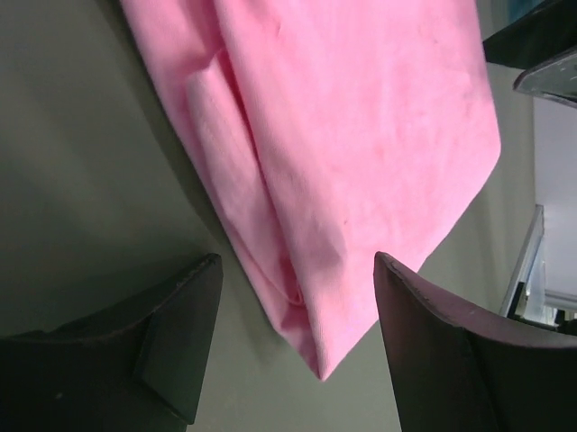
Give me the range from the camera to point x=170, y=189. 0.133 metres
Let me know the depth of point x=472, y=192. 0.249 metres
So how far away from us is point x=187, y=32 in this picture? 0.118 metres
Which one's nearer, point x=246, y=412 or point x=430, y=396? point x=430, y=396
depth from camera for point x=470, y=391 0.065 metres
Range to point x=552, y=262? 0.823 metres
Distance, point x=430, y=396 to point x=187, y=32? 0.131 metres
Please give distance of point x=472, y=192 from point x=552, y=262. 0.762 metres
